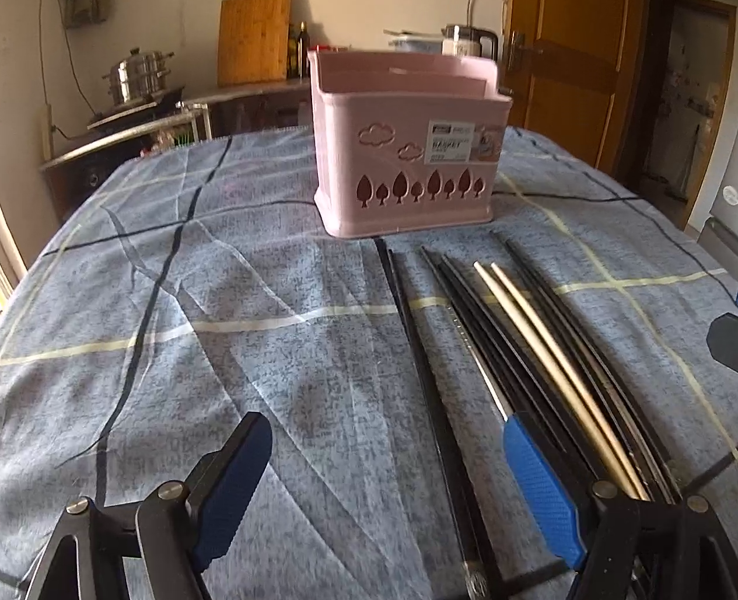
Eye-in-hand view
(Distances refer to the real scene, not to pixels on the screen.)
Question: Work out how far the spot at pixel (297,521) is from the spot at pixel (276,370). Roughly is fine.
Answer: 77 mm

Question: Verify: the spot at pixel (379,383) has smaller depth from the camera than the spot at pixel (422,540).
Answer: no

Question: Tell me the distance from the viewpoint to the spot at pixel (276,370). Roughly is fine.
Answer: 173 mm

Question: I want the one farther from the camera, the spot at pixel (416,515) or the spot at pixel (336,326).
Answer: the spot at pixel (336,326)

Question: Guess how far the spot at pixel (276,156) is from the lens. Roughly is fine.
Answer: 433 mm

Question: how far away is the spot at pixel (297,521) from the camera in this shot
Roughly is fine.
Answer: 116 mm

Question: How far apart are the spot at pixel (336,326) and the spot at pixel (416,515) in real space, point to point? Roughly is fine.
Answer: 108 mm

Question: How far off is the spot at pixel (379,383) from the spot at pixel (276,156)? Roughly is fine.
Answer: 372 mm

